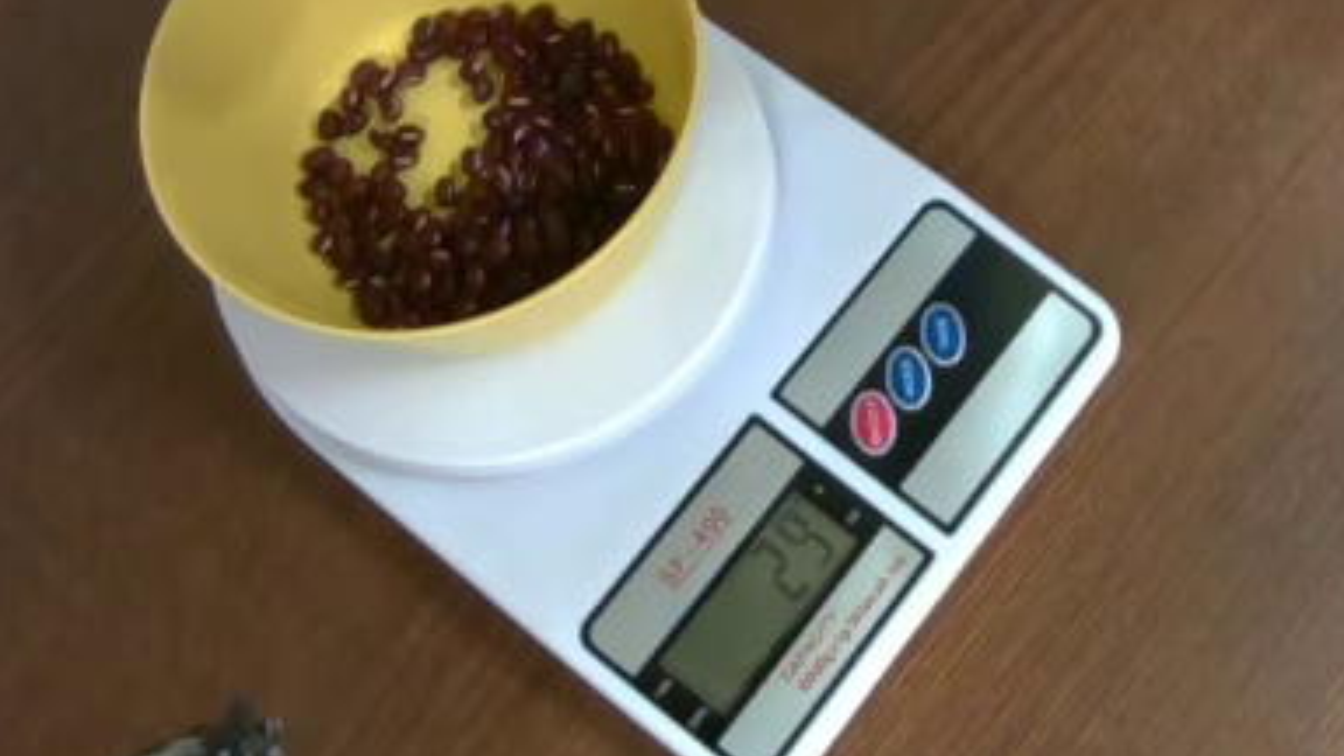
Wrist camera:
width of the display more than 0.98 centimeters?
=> yes
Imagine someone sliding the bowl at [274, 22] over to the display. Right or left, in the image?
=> right
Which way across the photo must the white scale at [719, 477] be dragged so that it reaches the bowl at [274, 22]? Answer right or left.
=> left
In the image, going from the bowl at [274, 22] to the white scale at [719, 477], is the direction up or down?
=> down
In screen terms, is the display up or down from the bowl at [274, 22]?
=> down
